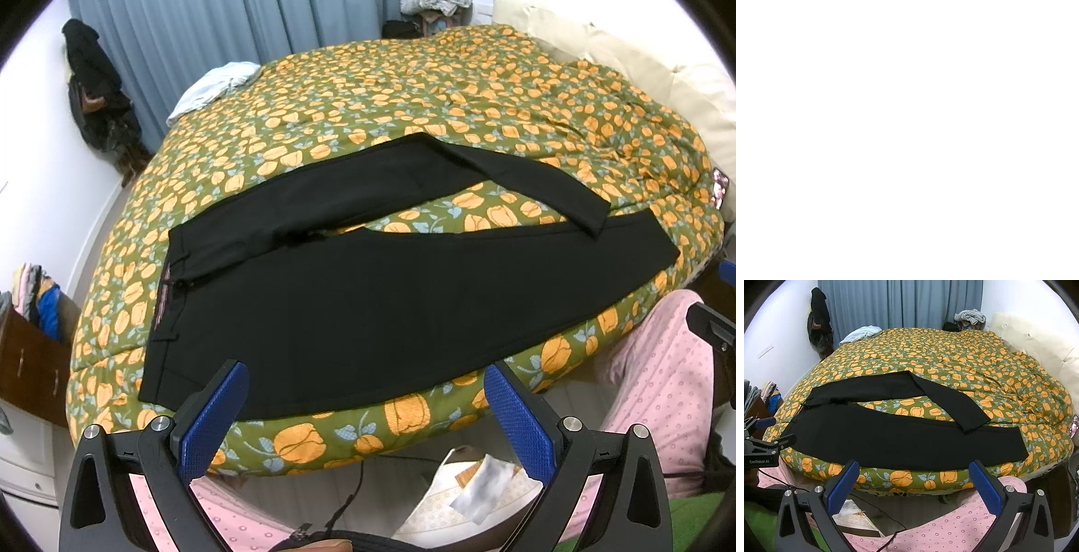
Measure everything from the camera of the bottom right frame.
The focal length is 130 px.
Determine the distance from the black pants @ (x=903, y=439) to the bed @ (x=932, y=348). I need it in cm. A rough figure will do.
The actual distance between the black pants @ (x=903, y=439) and the bed @ (x=932, y=348) is close to 83 centimeters.
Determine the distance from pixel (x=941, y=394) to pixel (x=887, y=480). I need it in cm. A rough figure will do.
The actual distance between pixel (x=941, y=394) and pixel (x=887, y=480) is close to 37 centimeters.
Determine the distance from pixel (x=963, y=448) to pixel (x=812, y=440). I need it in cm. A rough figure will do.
The actual distance between pixel (x=963, y=448) and pixel (x=812, y=440) is close to 48 centimeters.
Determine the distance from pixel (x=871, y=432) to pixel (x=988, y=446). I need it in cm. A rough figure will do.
The actual distance between pixel (x=871, y=432) and pixel (x=988, y=446) is close to 35 centimeters.
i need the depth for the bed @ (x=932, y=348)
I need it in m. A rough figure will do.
Relative to the camera, the bed @ (x=932, y=348) sits at a depth of 0.88 meters.
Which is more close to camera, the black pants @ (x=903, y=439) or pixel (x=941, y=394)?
Comparing the black pants @ (x=903, y=439) and pixel (x=941, y=394), the smaller distance from the camera belongs to the black pants @ (x=903, y=439).
